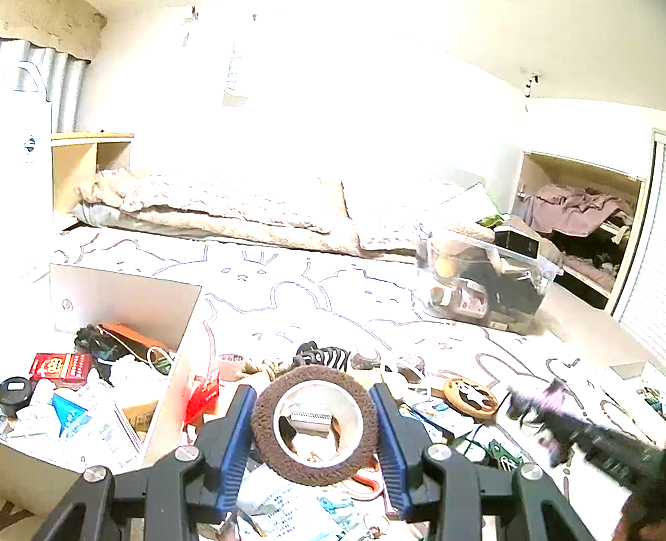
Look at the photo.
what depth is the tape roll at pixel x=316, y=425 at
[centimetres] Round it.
33
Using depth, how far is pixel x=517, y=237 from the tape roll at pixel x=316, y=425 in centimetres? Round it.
62
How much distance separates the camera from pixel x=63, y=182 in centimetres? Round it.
79
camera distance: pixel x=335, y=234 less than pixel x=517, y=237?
No.
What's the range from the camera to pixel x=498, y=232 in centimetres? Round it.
68
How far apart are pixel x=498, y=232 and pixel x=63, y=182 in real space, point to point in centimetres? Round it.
135
